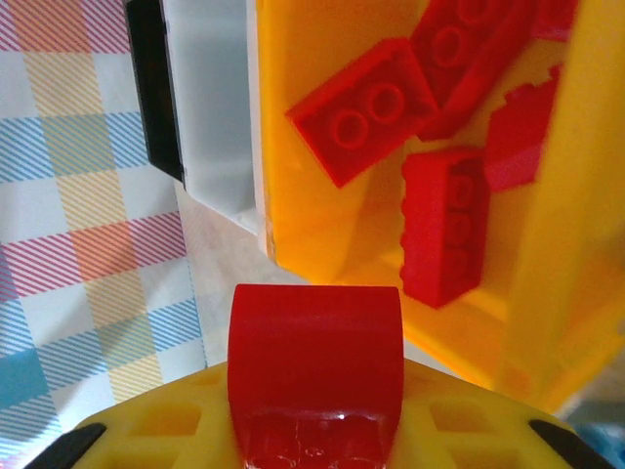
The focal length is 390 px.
Operator: Counting pixel columns from the left edge, does the red lego near (447, 194) come before the middle column?
Robot: no
Operator: If I rotate the picture 90 degrees clockwise, is the gripper below or above the red lego near (447, 194)?
Robot: above
